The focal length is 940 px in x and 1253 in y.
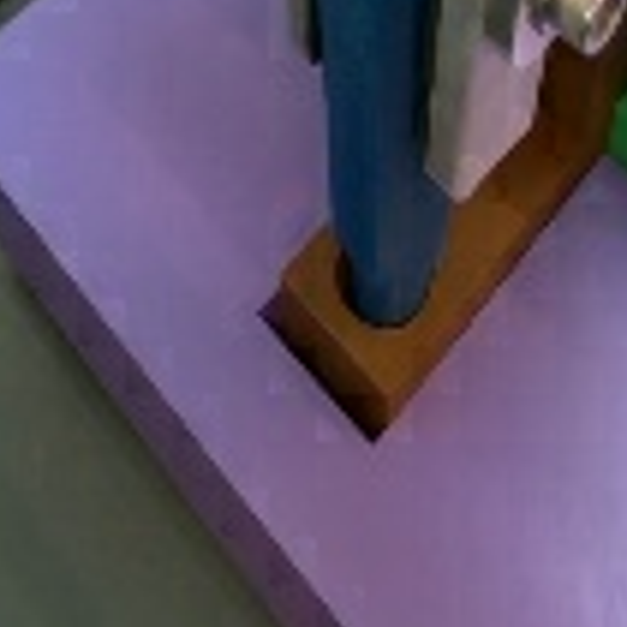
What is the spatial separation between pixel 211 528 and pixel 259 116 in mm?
74

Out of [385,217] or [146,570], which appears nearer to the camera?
[385,217]

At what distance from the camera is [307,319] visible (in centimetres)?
18.5

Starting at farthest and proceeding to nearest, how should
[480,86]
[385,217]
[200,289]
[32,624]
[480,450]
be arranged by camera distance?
[32,624], [200,289], [480,450], [385,217], [480,86]

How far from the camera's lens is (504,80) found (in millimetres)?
131

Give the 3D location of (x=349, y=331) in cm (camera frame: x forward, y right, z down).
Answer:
(18.1, 0.7, 0.2)

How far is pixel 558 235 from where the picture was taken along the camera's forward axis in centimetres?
19.8

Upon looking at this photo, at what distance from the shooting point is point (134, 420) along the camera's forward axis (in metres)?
0.239

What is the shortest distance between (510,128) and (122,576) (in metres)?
0.138

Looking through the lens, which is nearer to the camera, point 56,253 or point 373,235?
point 373,235

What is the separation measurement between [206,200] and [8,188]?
47mm

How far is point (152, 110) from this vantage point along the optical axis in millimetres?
224

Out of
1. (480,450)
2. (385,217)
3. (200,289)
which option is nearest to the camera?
(385,217)

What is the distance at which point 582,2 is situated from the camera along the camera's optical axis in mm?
107

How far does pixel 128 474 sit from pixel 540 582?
0.382ft

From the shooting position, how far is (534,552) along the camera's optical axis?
0.171 m

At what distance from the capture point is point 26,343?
26.5 cm

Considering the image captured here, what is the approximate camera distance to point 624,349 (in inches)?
7.32

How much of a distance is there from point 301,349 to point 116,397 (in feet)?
0.226

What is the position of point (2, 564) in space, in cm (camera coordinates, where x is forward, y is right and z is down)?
(23.8, -7.7, 4.7)

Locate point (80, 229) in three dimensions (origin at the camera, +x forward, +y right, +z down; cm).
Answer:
(21.1, -5.2, -1.4)

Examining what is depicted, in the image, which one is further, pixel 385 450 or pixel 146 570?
pixel 146 570
